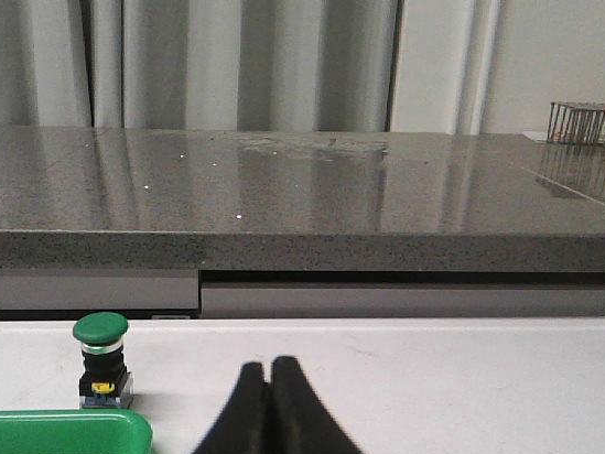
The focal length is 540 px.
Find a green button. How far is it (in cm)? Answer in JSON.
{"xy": [99, 327], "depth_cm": 39.2}
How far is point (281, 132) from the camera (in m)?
1.077
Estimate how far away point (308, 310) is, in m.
0.573
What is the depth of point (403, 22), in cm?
103.6
